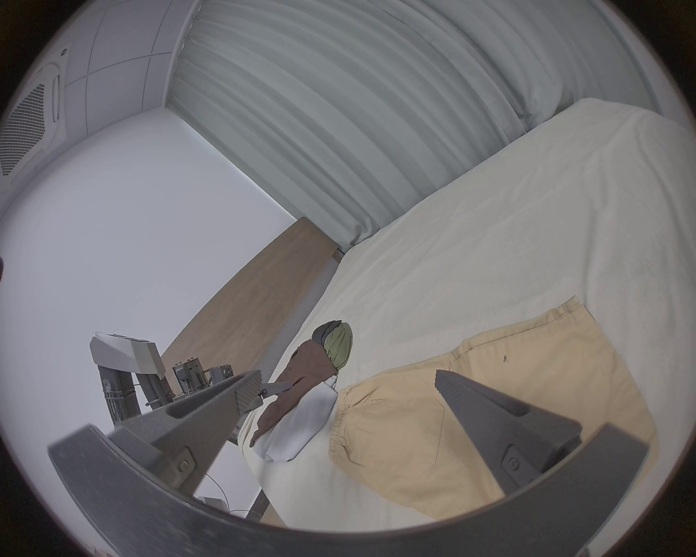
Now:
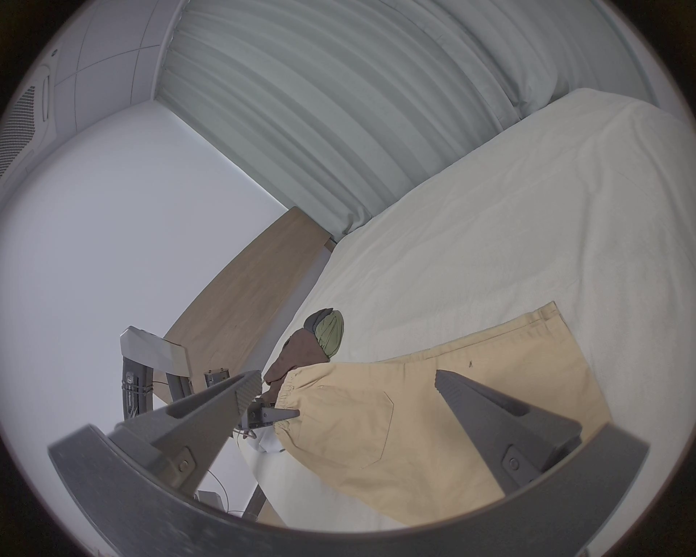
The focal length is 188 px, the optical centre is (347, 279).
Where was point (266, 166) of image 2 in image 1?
[275, 177]
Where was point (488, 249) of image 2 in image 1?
[496, 266]
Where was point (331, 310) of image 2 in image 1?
[339, 322]
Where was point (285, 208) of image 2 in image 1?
[294, 218]
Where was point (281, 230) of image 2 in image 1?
[289, 241]
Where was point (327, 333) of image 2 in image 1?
[336, 345]
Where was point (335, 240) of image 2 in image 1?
[343, 251]
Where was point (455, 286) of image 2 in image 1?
[464, 303]
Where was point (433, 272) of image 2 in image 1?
[442, 288]
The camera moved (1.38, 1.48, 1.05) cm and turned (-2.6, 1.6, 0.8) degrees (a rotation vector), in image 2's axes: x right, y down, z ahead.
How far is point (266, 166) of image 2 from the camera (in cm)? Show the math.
Match in image 1: (275, 177)
Lens distortion: too large to triangulate
Depth by eye ≈ 120.8 cm
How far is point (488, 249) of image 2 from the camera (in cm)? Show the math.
Match in image 1: (496, 266)
Lens distortion: too large to triangulate
Depth by eye ≈ 33.0 cm
